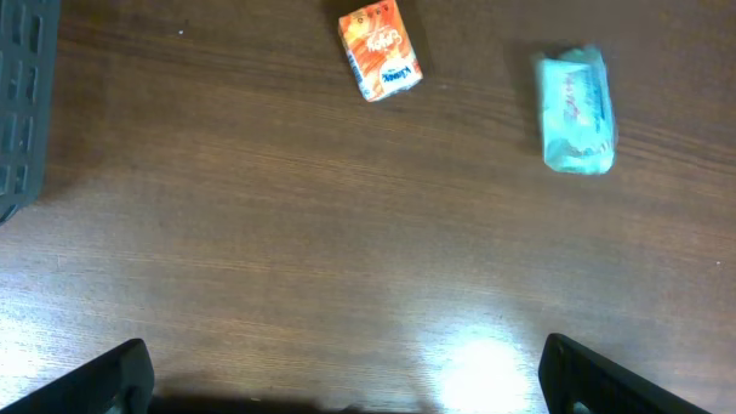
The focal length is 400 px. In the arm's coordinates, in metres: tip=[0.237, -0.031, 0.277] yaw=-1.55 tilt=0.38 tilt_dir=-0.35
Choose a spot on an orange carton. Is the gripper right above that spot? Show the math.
Orange carton: at (374, 34)
Where the gripper would land: (303, 223)
Offset right in the picture: about 0.059 m
Offset up in the picture: about 0.168 m
Picture right, in the arm's axes = (cos(yaw), sin(yaw)) = (cos(-1.55), sin(-1.55)) = (0.021, -1.000)
Picture up, in the arm's axes = (-sin(yaw), cos(yaw)) = (1.000, 0.021)
Move = offset right * picture right + offset up * picture up = 0.059 * (0.021, -1.000) + 0.168 * (1.000, 0.021) = (0.169, -0.055) m
New position = tip + move = (0.237, -0.031) + (0.169, -0.055) = (0.406, -0.086) m
Distance to move = sqrt(0.169^2 + (-0.055)^2) = 0.178 m
Lined up (within 0.02 m)? 0.178 >= 0.02, so no
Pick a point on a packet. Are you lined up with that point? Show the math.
Packet: at (575, 103)
Where the gripper would land: (303, 223)
Offset right in the picture: about 0.251 m
Offset up in the picture: about 0.117 m
Picture right, in the arm's axes = (cos(yaw), sin(yaw)) = (cos(-1.55), sin(-1.55)) = (0.021, -1.000)
Picture up, in the arm's axes = (-sin(yaw), cos(yaw)) = (1.000, 0.021)
Move = offset right * picture right + offset up * picture up = 0.251 * (0.021, -1.000) + 0.117 * (1.000, 0.021) = (0.122, -0.249) m
New position = tip + move = (0.237, -0.031) + (0.122, -0.249) = (0.359, -0.280) m
Distance to move = sqrt(0.122^2 + (-0.249)^2) = 0.277 m
Lined up (within 0.02 m)? 0.277 >= 0.02, so no
